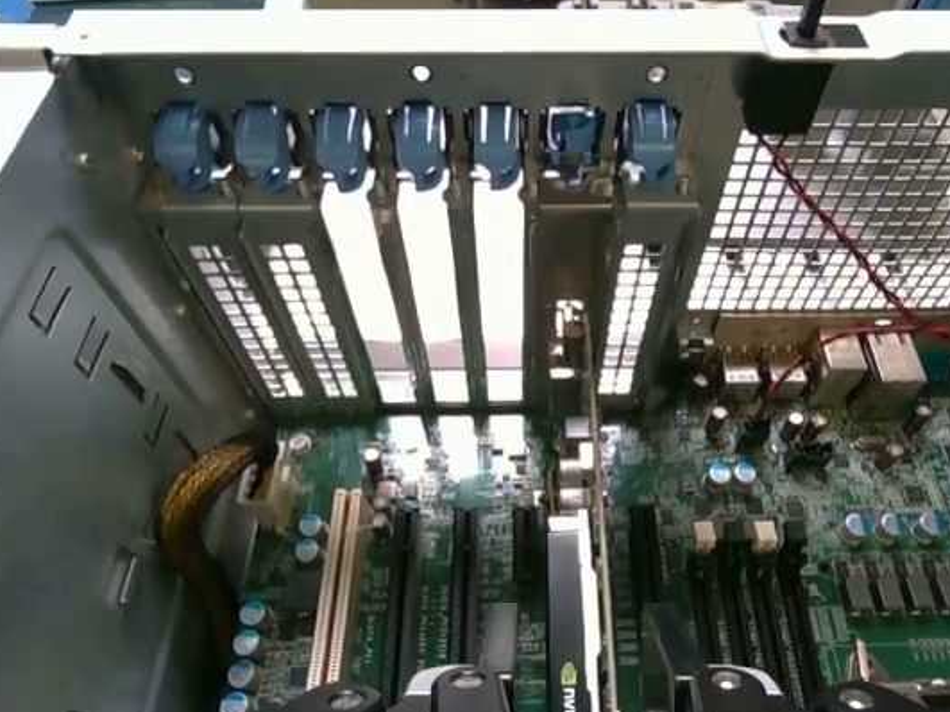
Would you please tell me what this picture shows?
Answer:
The picture shows the inside of a metal computer case, with a green circuit board, expansion slots, a row of blue clips along the back, a braided cable on the left, and gripper parts at the bottom edge.
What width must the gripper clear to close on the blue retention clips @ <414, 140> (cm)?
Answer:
1.4 centimeters
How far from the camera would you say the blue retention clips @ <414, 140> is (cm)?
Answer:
17.9 centimeters
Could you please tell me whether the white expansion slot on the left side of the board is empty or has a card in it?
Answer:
The white expansion slot is empty.
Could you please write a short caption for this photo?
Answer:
A gripper reaches into an open computer case with a graphics card installed on a green motherboard.
